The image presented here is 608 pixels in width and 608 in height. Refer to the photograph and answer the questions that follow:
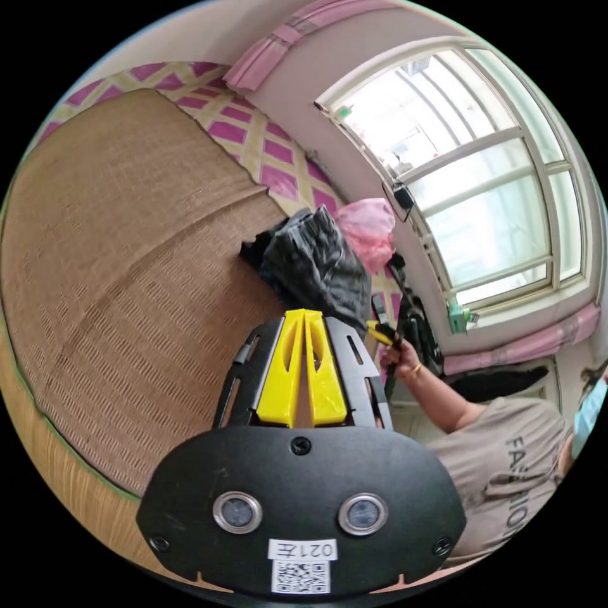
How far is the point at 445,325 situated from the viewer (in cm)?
131.1

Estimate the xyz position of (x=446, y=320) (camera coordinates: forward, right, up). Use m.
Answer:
(1.278, 1.233, -0.097)

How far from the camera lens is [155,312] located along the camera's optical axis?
0.273 m

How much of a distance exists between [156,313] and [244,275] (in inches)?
8.82

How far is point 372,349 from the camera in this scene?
27.33 inches

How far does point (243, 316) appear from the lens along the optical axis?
40.1cm

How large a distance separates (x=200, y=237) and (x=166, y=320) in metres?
0.213

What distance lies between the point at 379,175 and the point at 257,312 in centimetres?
111.5

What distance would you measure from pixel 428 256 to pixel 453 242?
0.951ft

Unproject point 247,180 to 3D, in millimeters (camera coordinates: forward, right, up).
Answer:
(498, -200, 439)

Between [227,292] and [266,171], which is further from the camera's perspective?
[266,171]

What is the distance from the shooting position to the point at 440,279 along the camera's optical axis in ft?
3.971

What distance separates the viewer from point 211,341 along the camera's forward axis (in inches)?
13.33

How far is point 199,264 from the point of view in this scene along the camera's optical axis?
13.96 inches

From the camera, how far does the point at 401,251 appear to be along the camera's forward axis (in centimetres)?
116.9

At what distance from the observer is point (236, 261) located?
1.380ft

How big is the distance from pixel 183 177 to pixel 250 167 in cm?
26.9

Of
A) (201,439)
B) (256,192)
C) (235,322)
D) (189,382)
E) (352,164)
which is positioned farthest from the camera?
(352,164)

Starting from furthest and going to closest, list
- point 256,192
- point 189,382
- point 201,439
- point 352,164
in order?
point 352,164 → point 256,192 → point 189,382 → point 201,439

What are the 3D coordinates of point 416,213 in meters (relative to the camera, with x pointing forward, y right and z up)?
(1.020, 0.784, 0.680)

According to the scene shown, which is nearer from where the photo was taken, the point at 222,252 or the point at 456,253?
the point at 222,252

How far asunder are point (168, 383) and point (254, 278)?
12.28 inches

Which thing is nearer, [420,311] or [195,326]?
[195,326]
